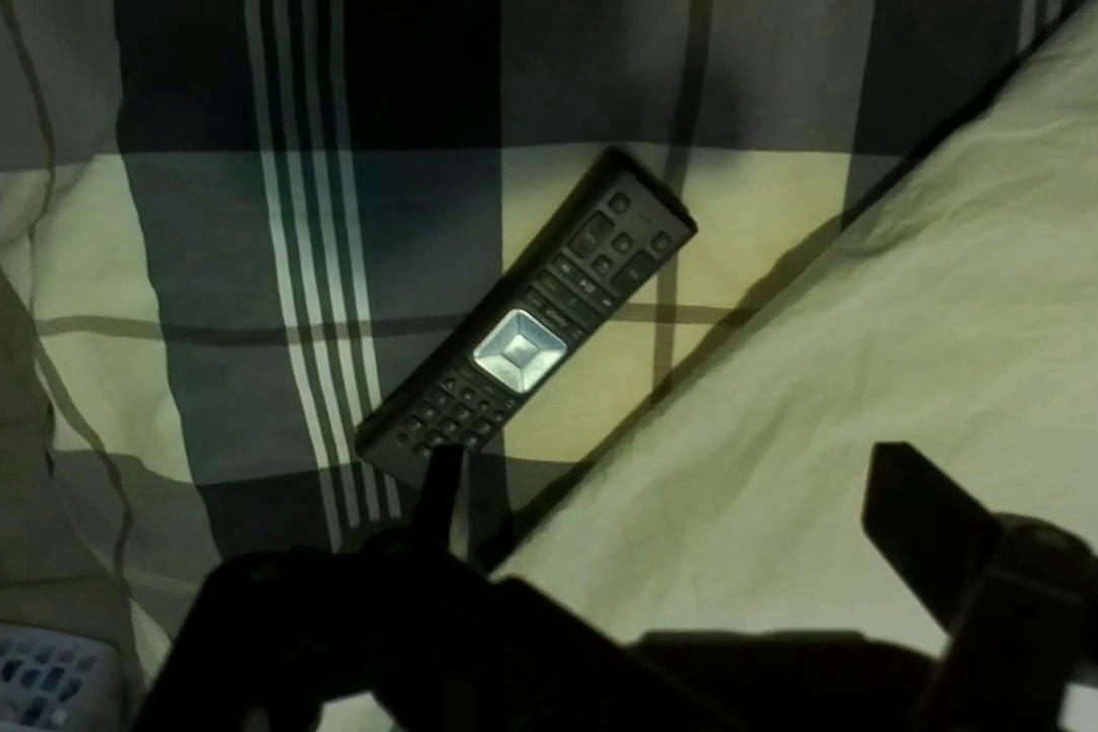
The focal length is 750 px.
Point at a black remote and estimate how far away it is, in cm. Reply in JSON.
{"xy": [620, 227], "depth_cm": 31.3}
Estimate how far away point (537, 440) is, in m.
0.374
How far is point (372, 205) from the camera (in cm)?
31.3
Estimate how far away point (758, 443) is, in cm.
34.3
